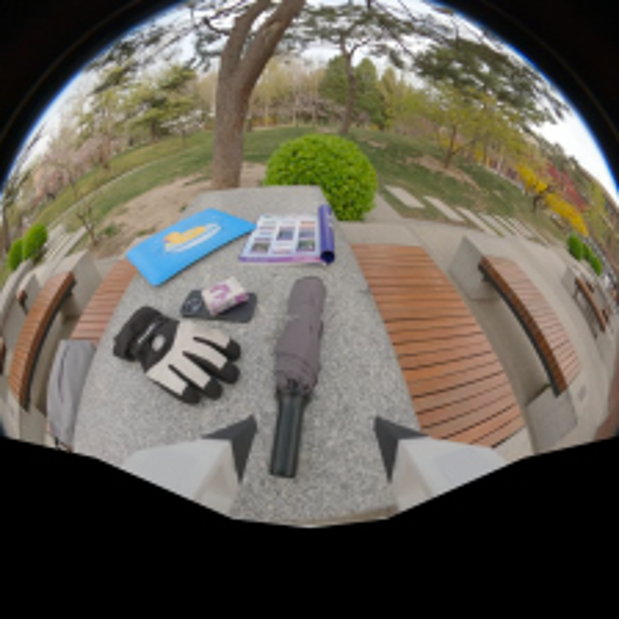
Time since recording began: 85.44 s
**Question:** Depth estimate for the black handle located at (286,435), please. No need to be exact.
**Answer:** approximately 258 mm

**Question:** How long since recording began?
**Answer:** 85.44 s

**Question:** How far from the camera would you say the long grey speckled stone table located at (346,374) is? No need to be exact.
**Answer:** approximately 361 mm

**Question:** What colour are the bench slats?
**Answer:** The bench slats are brown.

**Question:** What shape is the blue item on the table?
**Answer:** The blue item is flat and rectangular.

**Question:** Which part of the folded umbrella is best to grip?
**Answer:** Handle

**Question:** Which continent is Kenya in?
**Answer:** Africa

